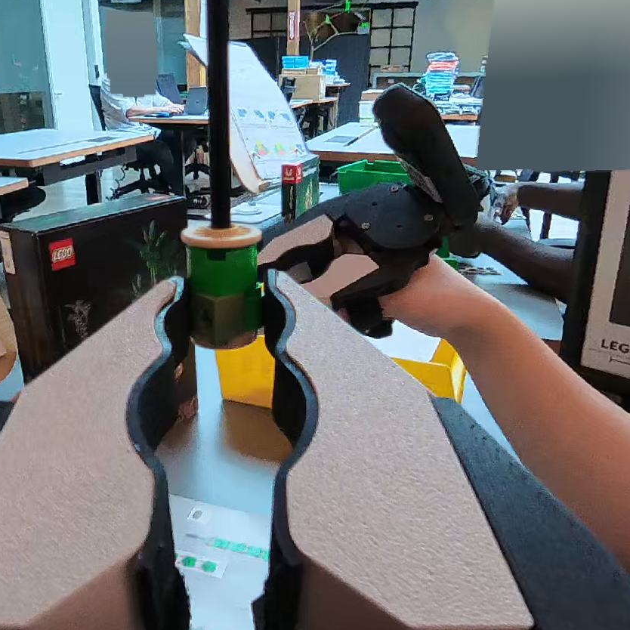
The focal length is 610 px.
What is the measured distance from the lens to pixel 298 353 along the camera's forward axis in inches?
4.17

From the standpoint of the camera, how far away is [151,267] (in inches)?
24.06

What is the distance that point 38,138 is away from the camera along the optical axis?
3061 millimetres

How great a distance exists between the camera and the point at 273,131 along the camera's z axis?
65.14 inches

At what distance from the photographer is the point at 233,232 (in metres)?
0.128

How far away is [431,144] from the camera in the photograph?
391mm

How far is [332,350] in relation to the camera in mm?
107
